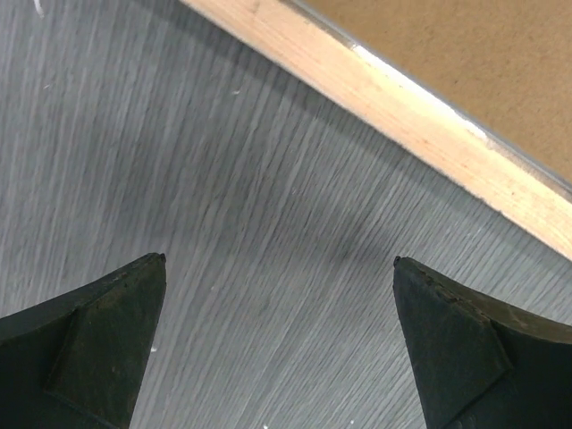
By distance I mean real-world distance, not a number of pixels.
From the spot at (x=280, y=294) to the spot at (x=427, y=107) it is 97 mm.
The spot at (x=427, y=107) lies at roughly 119 mm from the camera.
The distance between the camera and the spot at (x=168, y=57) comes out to 136 mm.
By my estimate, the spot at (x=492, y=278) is 161 mm from the camera.
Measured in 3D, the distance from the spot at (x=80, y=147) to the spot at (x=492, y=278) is 175 mm.
